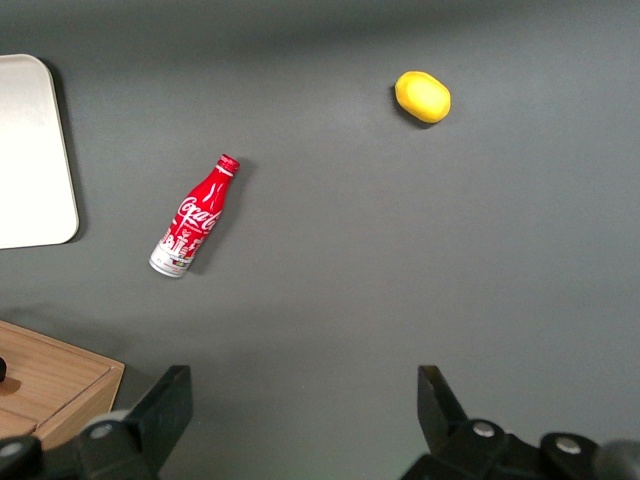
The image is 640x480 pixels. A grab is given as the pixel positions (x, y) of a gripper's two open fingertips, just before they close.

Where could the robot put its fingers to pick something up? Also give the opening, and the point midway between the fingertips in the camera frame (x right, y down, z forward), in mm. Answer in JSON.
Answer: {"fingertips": [[406, 121], [435, 74]], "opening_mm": 73, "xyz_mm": [133, -196, 529]}

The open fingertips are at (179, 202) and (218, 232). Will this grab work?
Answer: Yes

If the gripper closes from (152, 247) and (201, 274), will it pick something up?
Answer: No

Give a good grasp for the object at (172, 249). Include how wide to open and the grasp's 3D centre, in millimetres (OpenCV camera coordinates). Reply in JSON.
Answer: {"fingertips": [[178, 202], [220, 229]], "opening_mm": 72, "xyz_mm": [-181, -36, 559]}

